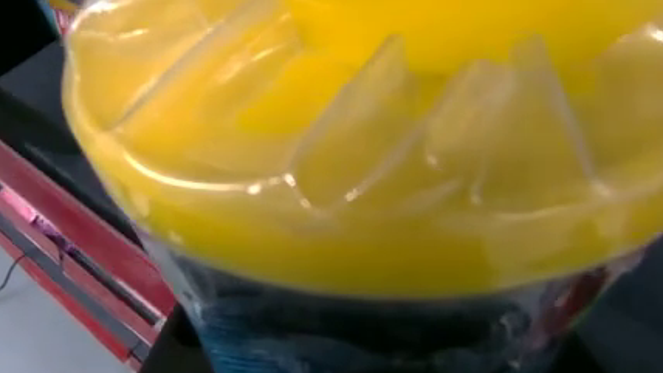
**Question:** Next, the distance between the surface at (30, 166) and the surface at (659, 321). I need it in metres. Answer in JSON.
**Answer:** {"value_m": 0.439}

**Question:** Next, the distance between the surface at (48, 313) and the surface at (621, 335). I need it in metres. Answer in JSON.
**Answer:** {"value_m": 1.361}

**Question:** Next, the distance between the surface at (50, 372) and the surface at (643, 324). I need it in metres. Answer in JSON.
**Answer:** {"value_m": 1.307}

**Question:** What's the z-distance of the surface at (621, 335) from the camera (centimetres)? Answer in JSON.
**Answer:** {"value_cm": 28.5}

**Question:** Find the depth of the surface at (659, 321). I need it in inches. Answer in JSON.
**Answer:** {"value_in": 11.4}

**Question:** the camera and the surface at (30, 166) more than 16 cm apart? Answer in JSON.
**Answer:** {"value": true}

